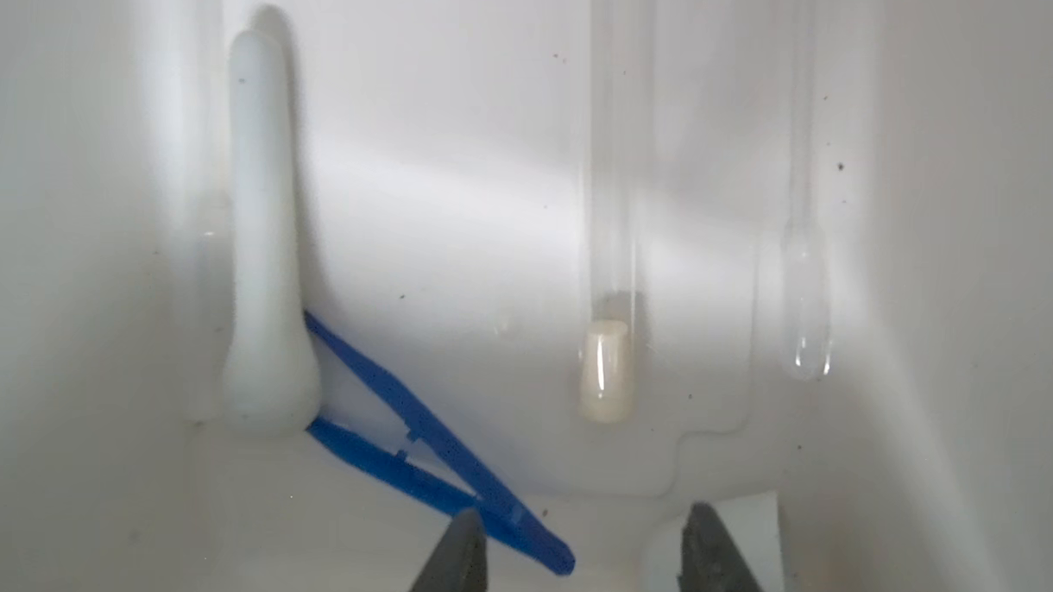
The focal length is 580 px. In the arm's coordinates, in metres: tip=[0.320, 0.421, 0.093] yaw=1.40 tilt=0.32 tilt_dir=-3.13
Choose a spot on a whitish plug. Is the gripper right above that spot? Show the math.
Whitish plug: at (608, 374)
Spot straight below the gripper: (583, 361)
Offset right in the image ~ 0.008 m
Offset up in the image ~ -0.004 m
Image right, in the arm's axes = (cos(yaw), sin(yaw)) = (cos(1.40), sin(1.40)) = (0.170, 0.985)
Image up, in the arm's axes = (-sin(yaw), cos(yaw)) = (-0.985, 0.170)
Move = offset right * image right + offset up * image up = 0.008 * (0.170, 0.985) + (-0.004) * (-0.985, 0.170) = (0.005, 0.007) m
Goal = tip + move = (0.320, 0.421) + (0.005, 0.007) = (0.325, 0.428) m
Distance to move = sqrt(0.005**2 + 0.007**2) = 0.009 m
Lined up (within 0.02 m)? 0.009 < 0.02, so yes
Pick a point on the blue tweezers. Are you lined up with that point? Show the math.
Blue tweezers: at (510, 519)
Spot straight below the gripper: (583, 361)
Offset right in the image ~ -0.022 m
Offset up in the image ~ -0.047 m
Image right, in the arm's axes = (cos(yaw), sin(yaw)) = (cos(1.40), sin(1.40)) = (0.170, 0.985)
Image up, in the arm's axes = (-sin(yaw), cos(yaw)) = (-0.985, 0.170)
Move = offset right * image right + offset up * image up = -0.022 * (0.170, 0.985) + (-0.047) * (-0.985, 0.170) = (0.043, -0.030) m
Goal = tip + move = (0.320, 0.421) + (0.043, -0.030) = (0.363, 0.391) m
Distance to move = sqrt(0.043**2 + (-0.030)**2) = 0.052 m
Lined up (within 0.02 m)? 0.052 >= 0.02, so no
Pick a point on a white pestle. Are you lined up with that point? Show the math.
White pestle: at (259, 258)
Spot straight below the gripper: (583, 361)
Offset right in the image ~ -0.092 m
Offset up in the image ~ 0.029 m
Image right, in the arm's axes = (cos(yaw), sin(yaw)) = (cos(1.40), sin(1.40)) = (0.170, 0.985)
Image up, in the arm's axes = (-sin(yaw), cos(yaw)) = (-0.985, 0.170)
Move = offset right * image right + offset up * image up = -0.092 * (0.170, 0.985) + 0.029 * (-0.985, 0.170) = (-0.044, -0.086) m
Goal = tip + move = (0.320, 0.421) + (-0.044, -0.086) = (0.276, 0.335) m
Distance to move = sqrt((-0.044)**2 + (-0.086)**2) = 0.097 m
Lined up (within 0.02 m)? 0.097 >= 0.02, so no
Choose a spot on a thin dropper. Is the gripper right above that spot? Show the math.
Thin dropper: at (803, 292)
Spot straight below the gripper: (583, 361)
Offset right in the image ~ 0.062 m
Offset up in the image ~ 0.021 m
Image right, in the arm's axes = (cos(yaw), sin(yaw)) = (cos(1.40), sin(1.40)) = (0.170, 0.985)
Image up, in the arm's axes = (-sin(yaw), cos(yaw)) = (-0.985, 0.170)
Move = offset right * image right + offset up * image up = 0.062 * (0.170, 0.985) + 0.021 * (-0.985, 0.170) = (-0.010, 0.065) m
Goal = tip + move = (0.320, 0.421) + (-0.010, 0.065) = (0.310, 0.486) m
Distance to move = sqrt((-0.010)**2 + 0.065**2) = 0.066 m
Lined up (within 0.02 m)? 0.066 >= 0.02, so no
